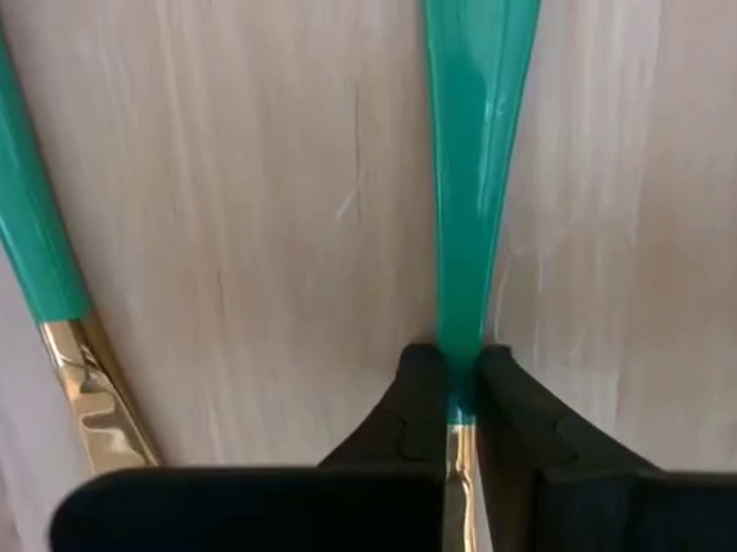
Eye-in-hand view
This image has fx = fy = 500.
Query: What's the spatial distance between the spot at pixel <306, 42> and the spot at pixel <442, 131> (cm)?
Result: The distance is about 2.9 centimetres.
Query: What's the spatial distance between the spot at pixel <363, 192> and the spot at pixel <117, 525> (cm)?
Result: The distance is about 7.0 centimetres.
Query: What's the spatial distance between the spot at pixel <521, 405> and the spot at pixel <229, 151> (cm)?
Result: The distance is about 6.8 centimetres.
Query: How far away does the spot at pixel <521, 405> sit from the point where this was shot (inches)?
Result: I'd say 2.9 inches.
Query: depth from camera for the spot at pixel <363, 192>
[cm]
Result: Around 9.6 centimetres.
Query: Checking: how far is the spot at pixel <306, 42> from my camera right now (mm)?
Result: Somewhere near 89 millimetres.
